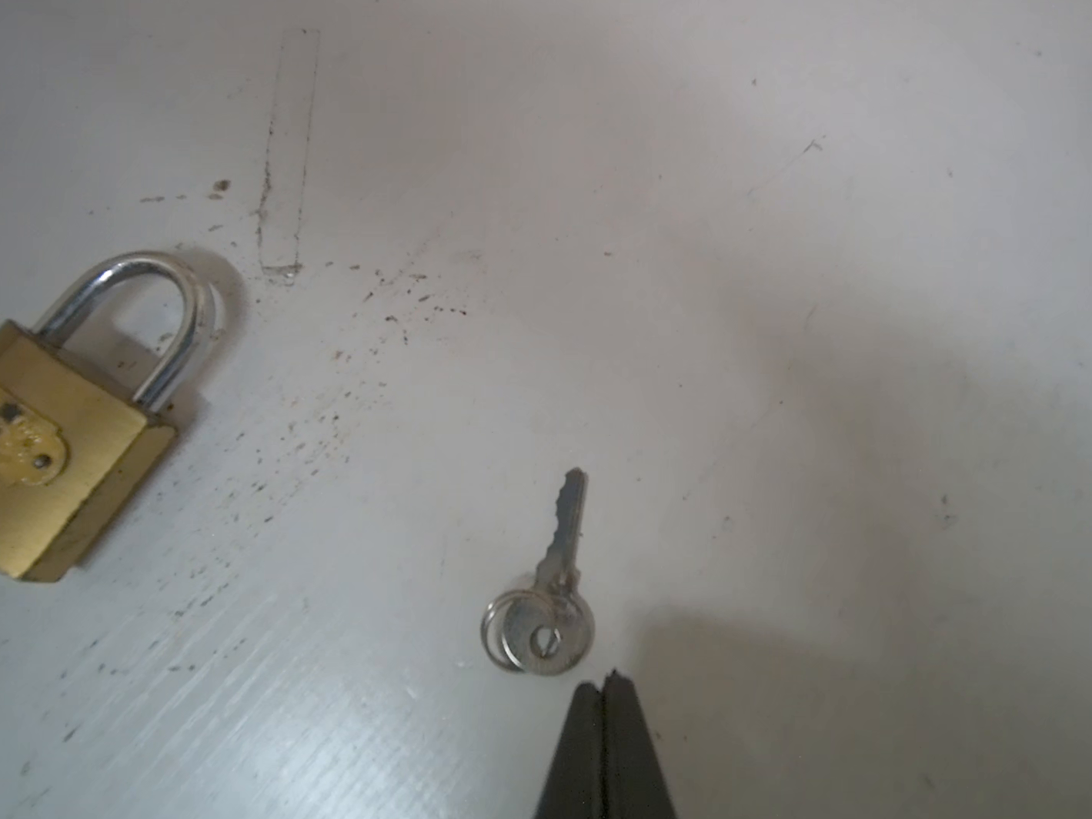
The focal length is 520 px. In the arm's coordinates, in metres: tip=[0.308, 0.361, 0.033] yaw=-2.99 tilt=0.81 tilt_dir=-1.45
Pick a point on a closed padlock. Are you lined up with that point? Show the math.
Closed padlock: at (28, 446)
Spot straight below the gripper: (593, 692)
Gap right in the image ≈ -0.126 m
Gap up in the image ≈ 0.049 m
Image right, in the arm's axes = (cos(yaw), sin(yaw)) = (cos(-2.99), sin(-2.99)) = (-0.989, -0.151)
Image up, in the arm's axes = (-sin(yaw), cos(yaw)) = (0.151, -0.989)
Move = gap right * image right + gap up * image up = -0.126 * (-0.989, -0.151) + 0.049 * (0.151, -0.989) = (0.132, -0.029) m
New position = tip + move = (0.308, 0.361) + (0.132, -0.029) = (0.440, 0.332) m
Distance to move = sqrt(0.132^2 + (-0.029)^2) = 0.135 m
Lined up (within 0.02 m)? 0.135 >= 0.02, so no
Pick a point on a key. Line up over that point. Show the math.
Key: at (556, 606)
Spot straight below the gripper: (593, 692)
Gap right in the image ≈ -0.008 m
Gap up in the image ≈ 0.017 m
Image right, in the arm's axes = (cos(yaw), sin(yaw)) = (cos(-2.99), sin(-2.99)) = (-0.989, -0.151)
Image up, in the arm's axes = (-sin(yaw), cos(yaw)) = (0.151, -0.989)
Move = gap right * image right + gap up * image up = -0.008 * (-0.989, -0.151) + 0.017 * (0.151, -0.989) = (0.010, -0.016) m
New position = tip + move = (0.308, 0.361) + (0.010, -0.016) = (0.318, 0.345) m
Distance to move = sqrt(0.010^2 + (-0.016)^2) = 0.019 m
Lined up before moving (within 0.02 m)? 0.019 < 0.02, so yes
